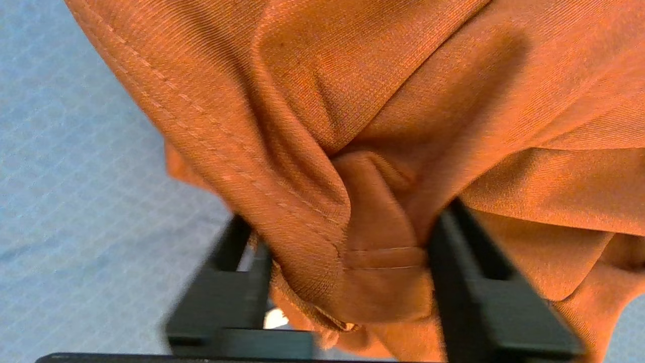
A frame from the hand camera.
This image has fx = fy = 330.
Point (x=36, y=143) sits fifteen centimetres from the camera.
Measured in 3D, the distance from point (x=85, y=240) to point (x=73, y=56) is nine centimetres.
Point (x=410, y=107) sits ten centimetres from the camera.
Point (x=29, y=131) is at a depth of fifteen centimetres.
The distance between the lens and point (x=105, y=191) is sixteen centimetres.
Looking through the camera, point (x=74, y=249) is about sixteen centimetres away.
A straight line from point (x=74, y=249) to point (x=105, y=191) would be three centimetres long.
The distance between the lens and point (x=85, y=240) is sixteen centimetres.
